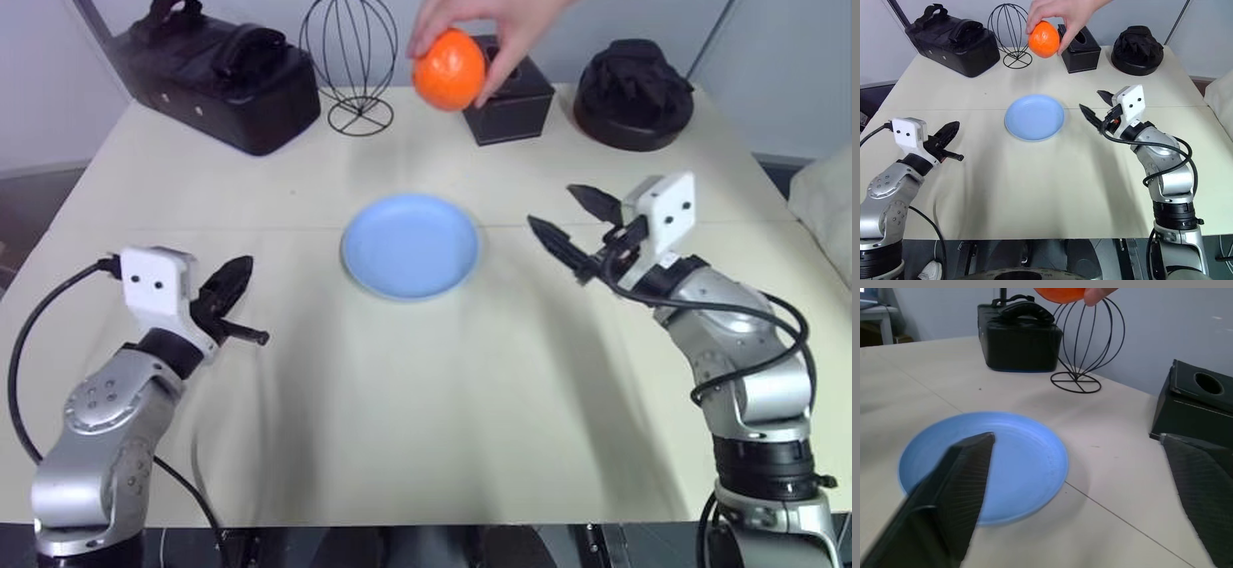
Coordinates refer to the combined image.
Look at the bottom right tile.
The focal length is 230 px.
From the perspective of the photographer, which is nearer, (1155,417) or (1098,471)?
(1098,471)

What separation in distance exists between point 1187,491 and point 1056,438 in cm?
24.6

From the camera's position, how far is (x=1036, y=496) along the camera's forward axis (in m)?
0.26

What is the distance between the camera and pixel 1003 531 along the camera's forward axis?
0.22 m

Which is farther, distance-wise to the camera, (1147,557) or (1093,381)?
(1093,381)

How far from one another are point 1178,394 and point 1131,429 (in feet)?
0.35

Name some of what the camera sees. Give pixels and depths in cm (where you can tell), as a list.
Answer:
- fruit [1061,293]
- plate [1023,463]: 31.3 cm

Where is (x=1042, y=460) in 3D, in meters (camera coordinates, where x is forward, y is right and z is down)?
(0.317, -0.002, 0.044)

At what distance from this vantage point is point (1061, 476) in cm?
27.7

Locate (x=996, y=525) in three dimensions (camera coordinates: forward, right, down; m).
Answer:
(0.228, -0.047, 0.097)

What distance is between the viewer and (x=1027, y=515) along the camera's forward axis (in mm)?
228

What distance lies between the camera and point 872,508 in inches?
8.96

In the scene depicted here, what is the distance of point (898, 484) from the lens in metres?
0.26

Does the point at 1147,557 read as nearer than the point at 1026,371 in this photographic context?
Yes

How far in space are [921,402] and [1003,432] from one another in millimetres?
191

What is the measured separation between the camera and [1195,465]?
2.99 inches

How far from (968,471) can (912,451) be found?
0.819ft

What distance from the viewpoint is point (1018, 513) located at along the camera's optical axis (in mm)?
236
